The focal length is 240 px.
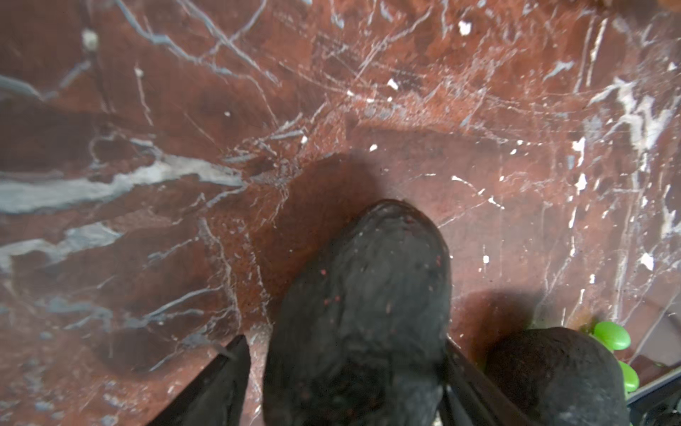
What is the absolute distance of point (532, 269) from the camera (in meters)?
0.16

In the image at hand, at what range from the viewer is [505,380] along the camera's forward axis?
13.5 centimetres

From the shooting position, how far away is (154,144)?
0.267ft

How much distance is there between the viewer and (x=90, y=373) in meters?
0.09

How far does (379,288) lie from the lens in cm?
7.2

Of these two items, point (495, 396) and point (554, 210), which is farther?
point (554, 210)

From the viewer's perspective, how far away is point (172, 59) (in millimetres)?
78

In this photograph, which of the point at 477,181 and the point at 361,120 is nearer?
the point at 361,120

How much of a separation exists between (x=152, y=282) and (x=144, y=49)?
0.247ft

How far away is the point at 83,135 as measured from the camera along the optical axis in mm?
75

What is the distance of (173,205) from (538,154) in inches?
7.29

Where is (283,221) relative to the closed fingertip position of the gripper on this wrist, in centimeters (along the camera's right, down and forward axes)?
(-2.3, -4.7, 0.7)

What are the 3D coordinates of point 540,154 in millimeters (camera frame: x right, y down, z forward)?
(117, -31, 138)

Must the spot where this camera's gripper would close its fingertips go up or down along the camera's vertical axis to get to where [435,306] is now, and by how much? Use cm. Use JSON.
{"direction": "up", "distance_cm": 2.2}

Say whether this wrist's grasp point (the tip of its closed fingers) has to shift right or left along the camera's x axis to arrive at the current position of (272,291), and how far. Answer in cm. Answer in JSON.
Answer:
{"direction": "left", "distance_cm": 2.9}

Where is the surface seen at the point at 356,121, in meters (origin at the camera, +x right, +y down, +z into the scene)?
(0.007, -0.036, 0.101)

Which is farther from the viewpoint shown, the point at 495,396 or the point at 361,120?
the point at 361,120

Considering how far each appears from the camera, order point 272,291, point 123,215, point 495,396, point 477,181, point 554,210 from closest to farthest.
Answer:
point 495,396 < point 123,215 < point 272,291 < point 477,181 < point 554,210

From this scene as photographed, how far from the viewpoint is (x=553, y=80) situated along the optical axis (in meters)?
0.13

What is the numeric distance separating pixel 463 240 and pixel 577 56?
0.11 m

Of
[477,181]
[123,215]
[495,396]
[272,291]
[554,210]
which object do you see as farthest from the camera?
[554,210]

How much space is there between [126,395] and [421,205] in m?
0.15

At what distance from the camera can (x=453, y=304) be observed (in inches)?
5.66

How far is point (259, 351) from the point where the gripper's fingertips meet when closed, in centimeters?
4.1

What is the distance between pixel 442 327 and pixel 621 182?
0.20m

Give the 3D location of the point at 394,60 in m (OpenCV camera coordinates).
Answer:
(0.023, -0.060, 0.100)

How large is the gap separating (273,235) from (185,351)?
0.06m
